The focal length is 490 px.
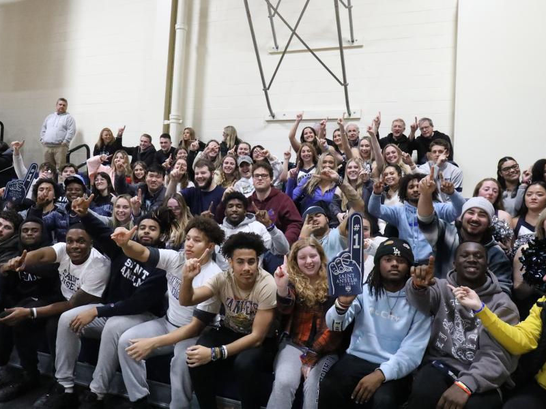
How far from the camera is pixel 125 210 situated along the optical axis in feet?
13.7

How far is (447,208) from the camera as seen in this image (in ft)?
10.5

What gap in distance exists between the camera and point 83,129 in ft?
27.6

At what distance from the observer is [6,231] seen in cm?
371

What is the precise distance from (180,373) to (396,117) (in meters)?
4.91

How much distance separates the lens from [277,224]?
404cm

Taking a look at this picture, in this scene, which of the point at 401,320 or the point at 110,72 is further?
the point at 110,72

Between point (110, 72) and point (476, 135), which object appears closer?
point (476, 135)

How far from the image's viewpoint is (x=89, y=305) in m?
3.06

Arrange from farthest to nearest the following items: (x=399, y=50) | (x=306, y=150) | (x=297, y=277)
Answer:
(x=399, y=50) > (x=306, y=150) > (x=297, y=277)

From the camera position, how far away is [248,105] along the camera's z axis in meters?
7.33

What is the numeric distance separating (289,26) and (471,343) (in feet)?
16.1

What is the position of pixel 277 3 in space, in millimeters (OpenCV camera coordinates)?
(61, -2804, 6896)

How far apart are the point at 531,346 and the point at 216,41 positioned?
21.6ft

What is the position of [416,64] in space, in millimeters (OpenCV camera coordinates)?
(1868, -1824, 6451)

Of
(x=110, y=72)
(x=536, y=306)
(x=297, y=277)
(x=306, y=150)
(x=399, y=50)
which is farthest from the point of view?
(x=110, y=72)

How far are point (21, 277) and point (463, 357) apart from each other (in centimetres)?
282

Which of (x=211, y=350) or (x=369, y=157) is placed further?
(x=369, y=157)

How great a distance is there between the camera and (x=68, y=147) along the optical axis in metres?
8.23

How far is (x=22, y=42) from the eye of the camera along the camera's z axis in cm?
910

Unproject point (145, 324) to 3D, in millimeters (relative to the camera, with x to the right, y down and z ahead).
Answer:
(-740, 700, 2865)

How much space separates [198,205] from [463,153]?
3.27 meters

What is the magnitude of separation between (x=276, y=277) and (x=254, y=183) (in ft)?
5.89
